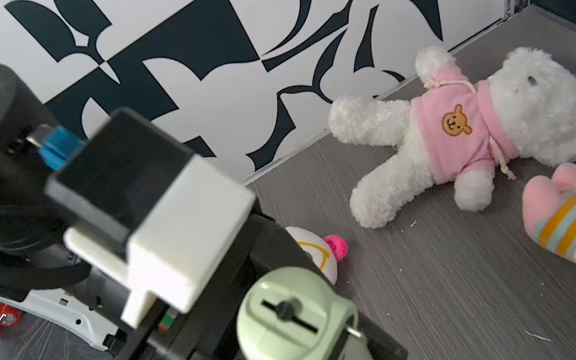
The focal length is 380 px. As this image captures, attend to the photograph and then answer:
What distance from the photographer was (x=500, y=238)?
47.5 centimetres

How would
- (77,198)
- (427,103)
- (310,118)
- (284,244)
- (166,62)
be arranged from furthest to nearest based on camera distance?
(310,118)
(166,62)
(427,103)
(284,244)
(77,198)

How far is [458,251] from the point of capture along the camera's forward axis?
48.7cm

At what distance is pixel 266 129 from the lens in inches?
29.76

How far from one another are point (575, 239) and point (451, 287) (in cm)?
14.1

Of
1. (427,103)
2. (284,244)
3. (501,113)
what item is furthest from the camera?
(427,103)

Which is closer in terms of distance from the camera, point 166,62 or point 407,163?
point 407,163

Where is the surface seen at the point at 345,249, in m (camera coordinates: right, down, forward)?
(0.079, 0.090, 0.527)

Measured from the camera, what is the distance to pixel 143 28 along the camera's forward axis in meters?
0.58

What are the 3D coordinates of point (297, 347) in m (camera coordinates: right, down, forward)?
(0.003, 0.048, 0.117)

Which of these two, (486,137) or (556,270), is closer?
(556,270)

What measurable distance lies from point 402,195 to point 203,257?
1.508 feet

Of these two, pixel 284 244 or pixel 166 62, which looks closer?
pixel 284 244

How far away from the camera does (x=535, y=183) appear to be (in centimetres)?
41.1

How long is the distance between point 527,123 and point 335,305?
17.42 inches

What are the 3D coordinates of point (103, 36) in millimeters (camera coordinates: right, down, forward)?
(-273, -198, 567)

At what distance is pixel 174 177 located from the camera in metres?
0.10

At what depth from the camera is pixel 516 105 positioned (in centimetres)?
45.5

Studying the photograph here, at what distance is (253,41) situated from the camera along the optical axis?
2.102 feet

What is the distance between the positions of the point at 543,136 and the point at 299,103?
1.346ft

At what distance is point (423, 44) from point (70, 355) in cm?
83.4

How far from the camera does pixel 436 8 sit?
698 mm

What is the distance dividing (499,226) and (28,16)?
67.7 cm
